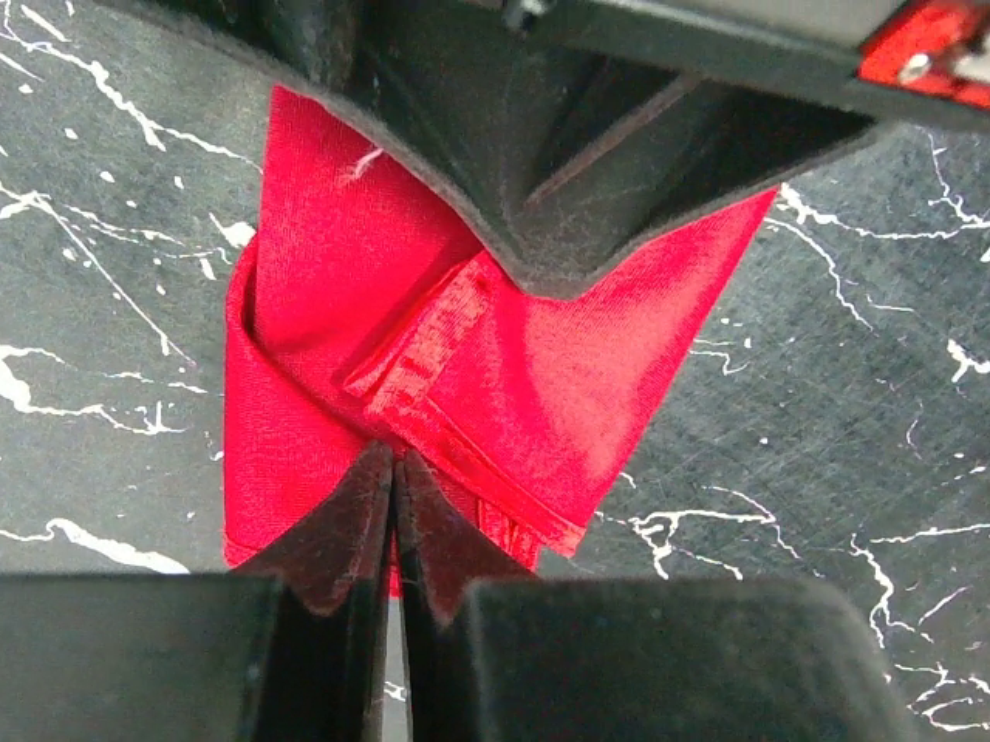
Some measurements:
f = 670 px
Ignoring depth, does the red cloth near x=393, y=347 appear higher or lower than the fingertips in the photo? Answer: Higher
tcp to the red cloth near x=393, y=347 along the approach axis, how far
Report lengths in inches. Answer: Roughly 0.6 inches
